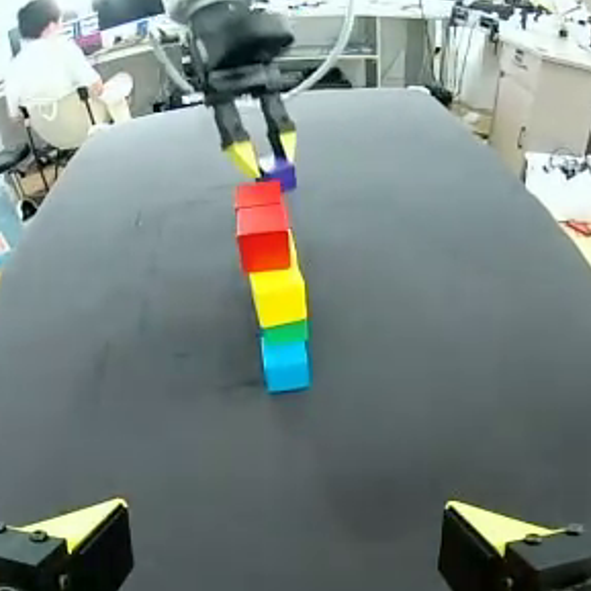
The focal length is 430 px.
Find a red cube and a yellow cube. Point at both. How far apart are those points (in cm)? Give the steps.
Red cube: at (260, 228), depth ≈ 24.4 cm
Yellow cube: at (279, 289), depth ≈ 25.4 cm
Gap in the image plane ≈ 3.7 cm
Depth gap = 25.4 - 24.4 = 1.0 cm
Straight-line distance = sqrt(gap in the image plane^2 + depth gap^2) = sqrt(3.7^2 + 1.0^2) = 3.8 cm
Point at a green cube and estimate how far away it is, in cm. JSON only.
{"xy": [289, 332], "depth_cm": 28.4}
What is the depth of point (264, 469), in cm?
27.7
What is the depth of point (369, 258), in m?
0.40
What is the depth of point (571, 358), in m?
0.31
